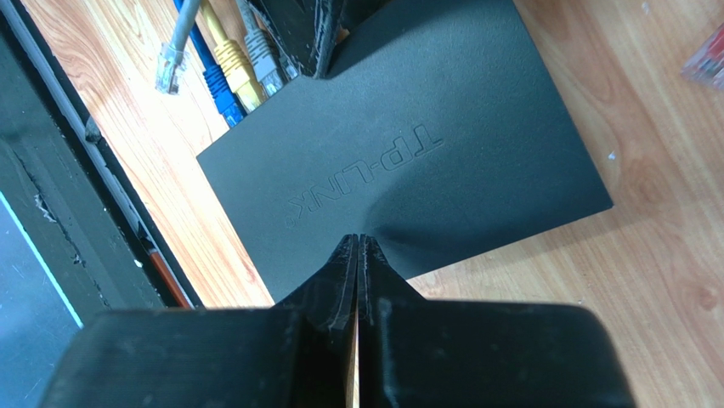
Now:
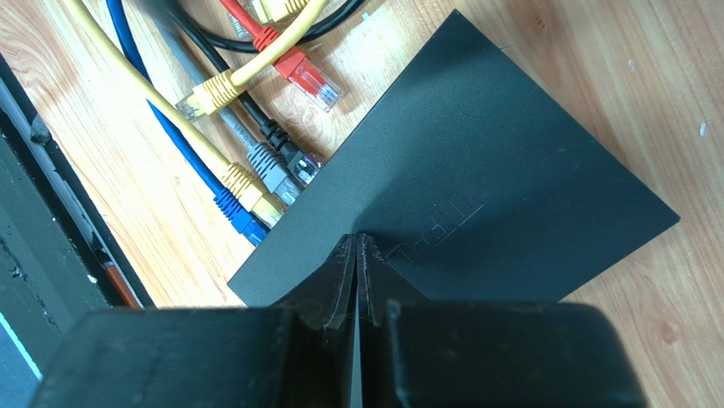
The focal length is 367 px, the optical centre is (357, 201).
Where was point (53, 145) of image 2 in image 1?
[104, 143]
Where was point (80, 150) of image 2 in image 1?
[124, 143]
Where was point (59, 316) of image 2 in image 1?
[112, 299]
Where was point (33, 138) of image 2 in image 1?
[87, 138]
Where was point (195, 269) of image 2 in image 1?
[226, 250]
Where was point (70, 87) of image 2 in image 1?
[114, 87]
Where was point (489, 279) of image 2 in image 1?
[500, 240]
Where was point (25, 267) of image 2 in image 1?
[84, 254]
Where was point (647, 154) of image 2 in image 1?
[669, 102]
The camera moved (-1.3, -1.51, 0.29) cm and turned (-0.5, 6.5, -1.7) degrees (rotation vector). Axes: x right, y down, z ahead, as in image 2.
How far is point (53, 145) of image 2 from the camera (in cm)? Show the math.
In image 1: (104, 143)
Lens distortion: small
Corrected for the turn = (104, 143) rotated by (0.5, -6.5, 1.7) degrees = (39, 125)
Disparity in y = 125 - 145 = -20 px
Pixels from centre = 125 - 201 = -76 px
Depth = (focal length × move down - pixels from centre × move ahead) / disparity = (367 × (-1.51) - (-76) × 0.29) / (-20) = (-554.17 - (-22.04)) / (-20) = -532.13 / (-20) = 26.6 cm
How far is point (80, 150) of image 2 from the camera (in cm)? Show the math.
In image 1: (124, 143)
Lens distortion: small
Corrected for the turn = (124, 143) rotated by (0.5, -6.5, 1.7) degrees = (62, 127)
Disparity in y = 127 - 150 = -23 px
Pixels from centre = 127 - 201 = -74 px
Depth = (focal length × move down - pixels from centre × move ahead) / disparity = (367 × (-1.51) - (-74) × 0.29) / (-23) = (-554.17 - (-21.46)) / (-23) = -532.71 / (-23) = 23.2 cm
